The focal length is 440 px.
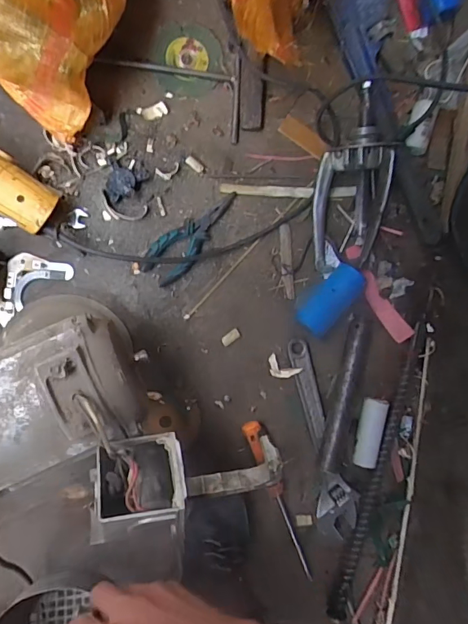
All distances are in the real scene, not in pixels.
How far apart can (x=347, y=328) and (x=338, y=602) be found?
400 millimetres

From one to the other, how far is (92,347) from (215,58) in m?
0.456

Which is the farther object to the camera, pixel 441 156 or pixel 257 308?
pixel 441 156

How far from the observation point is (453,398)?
0.635 metres

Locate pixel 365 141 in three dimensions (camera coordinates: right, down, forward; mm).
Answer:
(173, -223, 578)

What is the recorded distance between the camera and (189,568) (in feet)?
1.845

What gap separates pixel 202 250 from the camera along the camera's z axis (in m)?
0.620

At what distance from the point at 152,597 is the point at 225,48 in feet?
2.195

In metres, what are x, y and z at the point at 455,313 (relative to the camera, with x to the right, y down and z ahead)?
(0.322, 0.002, 0.641)

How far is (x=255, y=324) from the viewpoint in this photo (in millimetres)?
633

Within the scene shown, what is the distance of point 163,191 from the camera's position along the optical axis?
61.0 centimetres

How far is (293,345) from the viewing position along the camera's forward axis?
0.639 metres

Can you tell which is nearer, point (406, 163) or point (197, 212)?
point (197, 212)

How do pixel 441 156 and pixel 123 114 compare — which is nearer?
pixel 123 114

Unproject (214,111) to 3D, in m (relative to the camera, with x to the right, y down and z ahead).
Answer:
(-0.028, -0.284, 0.624)

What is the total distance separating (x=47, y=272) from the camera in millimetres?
585

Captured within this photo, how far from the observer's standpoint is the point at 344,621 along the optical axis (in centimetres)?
64.9

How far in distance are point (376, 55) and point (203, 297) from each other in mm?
432

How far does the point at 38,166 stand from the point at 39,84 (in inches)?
3.97

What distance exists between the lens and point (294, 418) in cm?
64.1

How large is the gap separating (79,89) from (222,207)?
0.740ft
